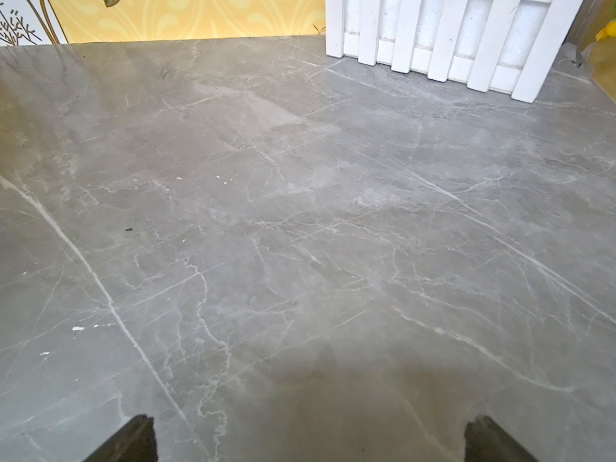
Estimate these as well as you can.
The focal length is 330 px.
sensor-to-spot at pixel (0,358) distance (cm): 16.4
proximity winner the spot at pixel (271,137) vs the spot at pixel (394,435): spot at pixel (394,435)
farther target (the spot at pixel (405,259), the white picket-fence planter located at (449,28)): white picket-fence planter located at (449,28)
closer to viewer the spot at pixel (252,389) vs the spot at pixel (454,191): spot at pixel (252,389)
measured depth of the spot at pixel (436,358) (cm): 16.0
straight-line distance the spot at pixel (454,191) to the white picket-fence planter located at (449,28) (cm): 14.4
